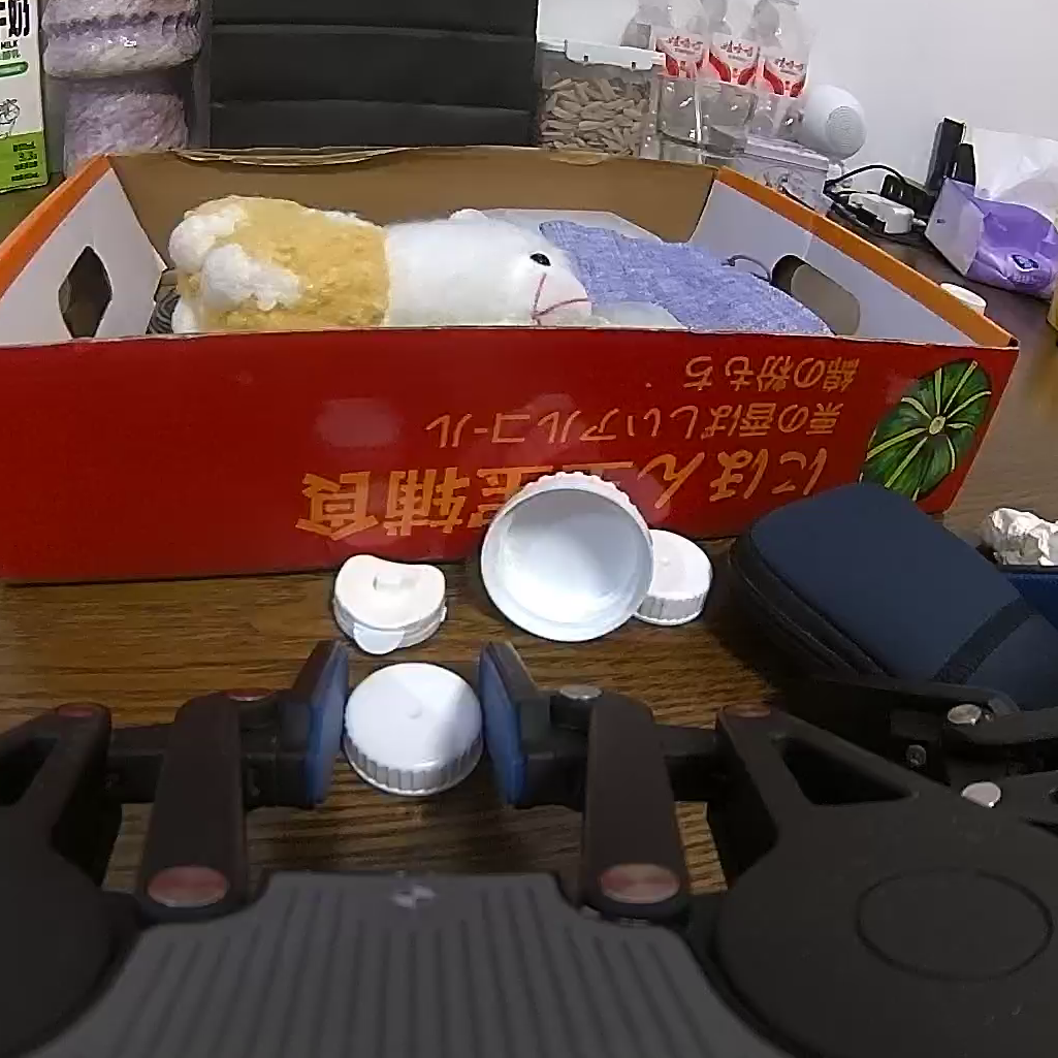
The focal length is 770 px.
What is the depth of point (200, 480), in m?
0.18
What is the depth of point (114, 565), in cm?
18.9
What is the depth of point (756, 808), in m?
0.07
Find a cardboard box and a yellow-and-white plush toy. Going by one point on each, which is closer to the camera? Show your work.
Cardboard box: at (121, 453), depth ≈ 16.9 cm
Yellow-and-white plush toy: at (253, 262), depth ≈ 19.6 cm
Comparison: 16.9 < 19.6
Closer to the camera: cardboard box
